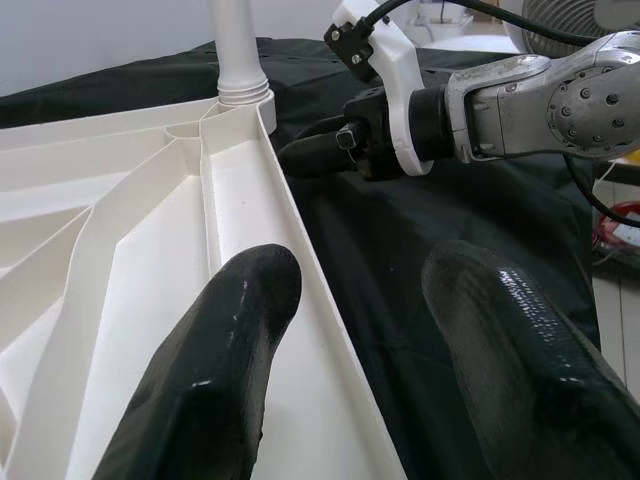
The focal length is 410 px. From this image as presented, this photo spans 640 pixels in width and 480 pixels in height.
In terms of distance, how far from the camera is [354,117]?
0.27m

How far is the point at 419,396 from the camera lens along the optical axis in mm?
169

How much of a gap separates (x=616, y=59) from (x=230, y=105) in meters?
0.29

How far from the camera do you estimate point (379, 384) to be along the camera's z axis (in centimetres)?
17.4

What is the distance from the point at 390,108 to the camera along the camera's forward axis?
245 mm

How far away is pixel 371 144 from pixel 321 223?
0.06m

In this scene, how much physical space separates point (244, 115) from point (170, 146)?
75 millimetres

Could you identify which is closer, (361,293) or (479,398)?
(479,398)

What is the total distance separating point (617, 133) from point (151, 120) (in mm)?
310

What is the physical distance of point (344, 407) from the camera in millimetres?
144

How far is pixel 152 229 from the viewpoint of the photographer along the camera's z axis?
0.808 ft

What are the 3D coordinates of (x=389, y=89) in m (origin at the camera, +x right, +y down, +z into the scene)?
(0.039, -0.090, 0.242)

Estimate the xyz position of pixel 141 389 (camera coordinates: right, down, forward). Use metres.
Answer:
(-0.028, 0.023, 0.061)

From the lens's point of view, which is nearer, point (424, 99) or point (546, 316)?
point (546, 316)

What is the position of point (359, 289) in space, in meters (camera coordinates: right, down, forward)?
(0.020, 0.028, 0.229)

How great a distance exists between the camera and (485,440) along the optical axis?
7.3 centimetres

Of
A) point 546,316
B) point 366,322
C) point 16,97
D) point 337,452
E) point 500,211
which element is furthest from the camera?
point 16,97

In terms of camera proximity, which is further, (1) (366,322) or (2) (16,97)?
(2) (16,97)

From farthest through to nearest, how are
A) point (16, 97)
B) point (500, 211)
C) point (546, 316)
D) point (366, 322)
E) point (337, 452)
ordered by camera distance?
point (16, 97) > point (500, 211) > point (366, 322) > point (337, 452) > point (546, 316)

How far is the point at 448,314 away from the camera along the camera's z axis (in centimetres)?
8.8

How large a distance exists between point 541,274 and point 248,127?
0.810 feet

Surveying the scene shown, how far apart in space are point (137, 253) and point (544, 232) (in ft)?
0.83

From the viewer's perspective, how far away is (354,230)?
27.5 centimetres
